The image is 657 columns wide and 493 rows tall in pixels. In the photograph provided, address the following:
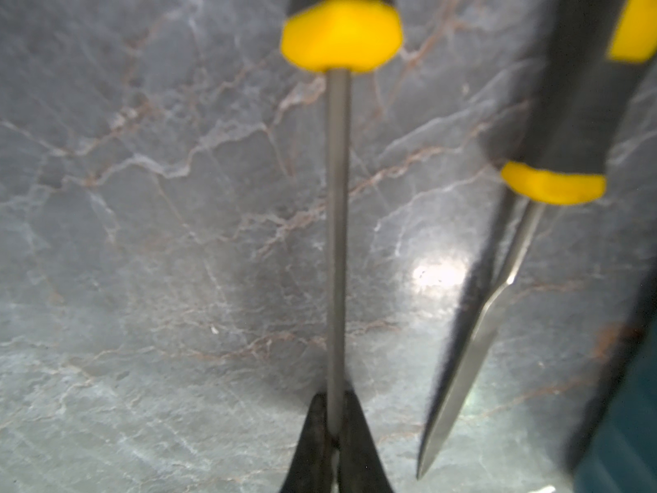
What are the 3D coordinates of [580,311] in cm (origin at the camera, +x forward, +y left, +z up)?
(7.7, -7.2, -1.7)

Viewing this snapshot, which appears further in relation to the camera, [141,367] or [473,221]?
[141,367]

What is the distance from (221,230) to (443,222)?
55 millimetres

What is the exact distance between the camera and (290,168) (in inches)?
2.45

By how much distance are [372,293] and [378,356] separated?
2.3 cm

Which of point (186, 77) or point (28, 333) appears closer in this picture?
point (186, 77)

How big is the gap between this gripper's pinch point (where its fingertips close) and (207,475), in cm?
6.7

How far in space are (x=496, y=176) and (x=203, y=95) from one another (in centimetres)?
6.5

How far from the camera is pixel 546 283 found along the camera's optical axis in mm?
74

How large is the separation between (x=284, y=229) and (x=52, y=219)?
5.6cm

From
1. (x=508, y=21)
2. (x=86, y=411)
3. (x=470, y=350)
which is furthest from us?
(x=86, y=411)

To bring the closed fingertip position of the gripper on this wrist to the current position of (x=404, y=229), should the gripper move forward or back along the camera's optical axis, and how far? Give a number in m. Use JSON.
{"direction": "back", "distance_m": 0.027}

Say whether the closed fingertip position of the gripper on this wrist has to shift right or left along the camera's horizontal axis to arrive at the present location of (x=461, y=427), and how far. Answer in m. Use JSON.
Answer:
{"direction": "right", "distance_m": 0.047}

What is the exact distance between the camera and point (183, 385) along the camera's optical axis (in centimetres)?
9.2

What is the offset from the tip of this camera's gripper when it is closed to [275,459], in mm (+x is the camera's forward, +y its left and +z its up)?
(14, 23, -27)

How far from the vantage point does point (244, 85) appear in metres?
0.056

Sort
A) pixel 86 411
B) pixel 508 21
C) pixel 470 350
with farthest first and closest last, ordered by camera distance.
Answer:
pixel 86 411
pixel 470 350
pixel 508 21

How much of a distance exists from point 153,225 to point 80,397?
0.239ft

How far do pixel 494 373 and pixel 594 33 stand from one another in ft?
0.277

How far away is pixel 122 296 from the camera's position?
0.254ft

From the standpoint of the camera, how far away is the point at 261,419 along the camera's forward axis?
98 mm

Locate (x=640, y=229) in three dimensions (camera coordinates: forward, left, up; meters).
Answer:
(0.067, -0.077, 0.004)

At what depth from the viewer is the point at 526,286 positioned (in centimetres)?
7.4

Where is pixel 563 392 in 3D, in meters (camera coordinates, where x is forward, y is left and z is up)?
(0.091, -0.080, -0.046)

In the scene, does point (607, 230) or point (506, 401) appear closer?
point (607, 230)

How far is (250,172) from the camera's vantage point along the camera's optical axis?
63 mm

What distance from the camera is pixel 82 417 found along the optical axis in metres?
0.099
